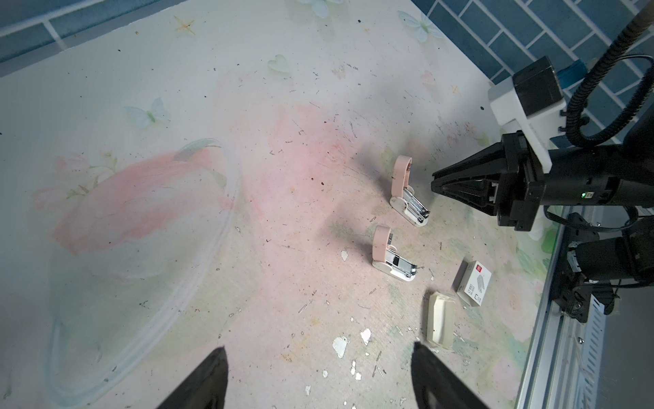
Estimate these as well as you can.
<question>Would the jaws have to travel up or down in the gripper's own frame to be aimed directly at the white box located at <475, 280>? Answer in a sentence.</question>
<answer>In the gripper frame, the vertical direction toward the white box located at <475, 280> is down.</answer>
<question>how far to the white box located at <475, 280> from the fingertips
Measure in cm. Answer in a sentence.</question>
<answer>The gap between the jaw tips and the white box located at <475, 280> is about 33.4cm.</answer>
